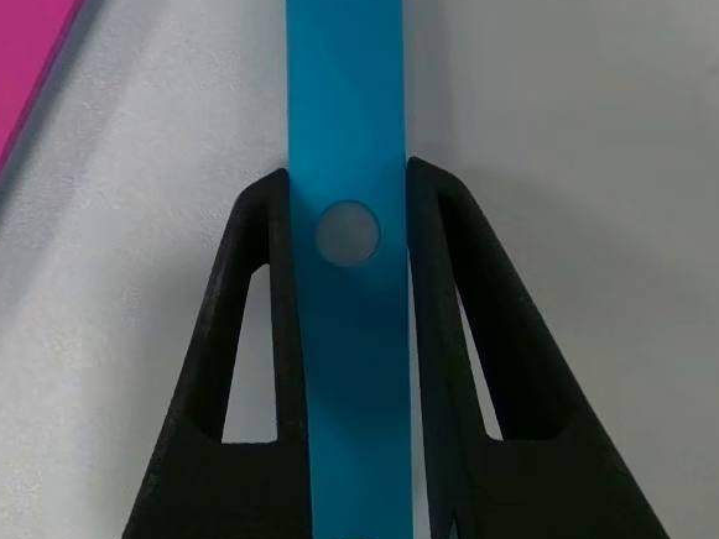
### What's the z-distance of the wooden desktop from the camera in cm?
Not in this picture

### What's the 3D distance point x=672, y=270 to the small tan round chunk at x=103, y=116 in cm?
Can't see any small tan round chunk

### So how far away from us is point x=532, y=139 in this picture in cm?
13.5 centimeters

### How far does the light-blue strip at x=345, y=58 sit from point x=254, y=313 in cm?
4.3 centimeters

### How far does the camera sit from point x=319, y=377 in cm?
12.6 centimeters

